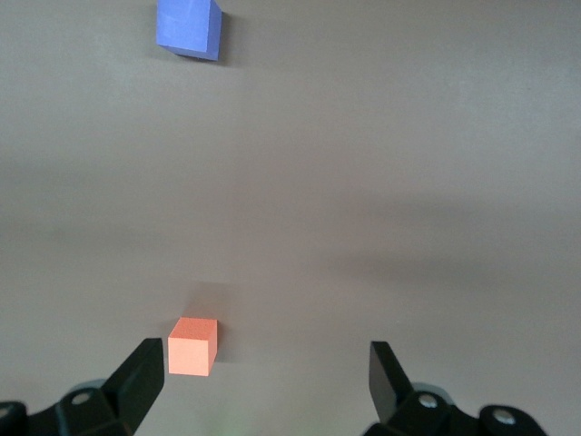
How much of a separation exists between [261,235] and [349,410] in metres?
0.359

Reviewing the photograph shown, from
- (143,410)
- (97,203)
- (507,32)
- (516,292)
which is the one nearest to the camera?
(143,410)

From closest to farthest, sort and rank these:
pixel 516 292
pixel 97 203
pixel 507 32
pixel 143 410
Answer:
pixel 143 410
pixel 507 32
pixel 97 203
pixel 516 292

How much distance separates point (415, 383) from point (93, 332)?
21.75 inches

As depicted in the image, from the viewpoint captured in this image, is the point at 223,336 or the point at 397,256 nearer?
the point at 397,256

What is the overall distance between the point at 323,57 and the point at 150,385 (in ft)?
1.442

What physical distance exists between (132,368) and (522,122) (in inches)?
21.80

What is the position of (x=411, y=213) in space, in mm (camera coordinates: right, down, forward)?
(176, -8, 521)

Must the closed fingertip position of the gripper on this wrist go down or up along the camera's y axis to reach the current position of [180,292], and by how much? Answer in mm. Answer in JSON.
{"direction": "down", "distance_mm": 58}

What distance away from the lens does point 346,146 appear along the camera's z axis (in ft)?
1.625

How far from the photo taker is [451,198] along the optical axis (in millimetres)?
514

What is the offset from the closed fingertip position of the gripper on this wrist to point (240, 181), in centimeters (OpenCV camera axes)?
(-6.5, -11.5, 34.6)

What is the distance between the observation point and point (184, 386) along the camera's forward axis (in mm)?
610

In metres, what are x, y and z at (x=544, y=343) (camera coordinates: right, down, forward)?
(0.420, 0.208, 0.581)

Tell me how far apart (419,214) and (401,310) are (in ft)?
0.525

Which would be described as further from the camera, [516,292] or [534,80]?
[516,292]

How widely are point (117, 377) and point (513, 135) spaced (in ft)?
1.807

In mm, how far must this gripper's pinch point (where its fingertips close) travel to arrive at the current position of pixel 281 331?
433

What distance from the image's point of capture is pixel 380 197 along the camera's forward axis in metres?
0.515

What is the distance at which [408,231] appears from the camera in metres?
0.529

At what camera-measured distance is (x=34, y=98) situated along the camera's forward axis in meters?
0.479

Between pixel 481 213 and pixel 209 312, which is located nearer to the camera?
pixel 481 213

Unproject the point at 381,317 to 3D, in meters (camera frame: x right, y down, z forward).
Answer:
(0.144, 0.159, 0.569)

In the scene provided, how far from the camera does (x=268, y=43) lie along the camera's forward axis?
45.9 centimetres

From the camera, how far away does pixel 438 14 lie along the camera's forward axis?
1.470 ft

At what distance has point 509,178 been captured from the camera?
19.90 inches

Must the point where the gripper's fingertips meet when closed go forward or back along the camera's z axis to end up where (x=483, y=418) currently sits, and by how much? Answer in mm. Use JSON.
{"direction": "back", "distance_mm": 66}
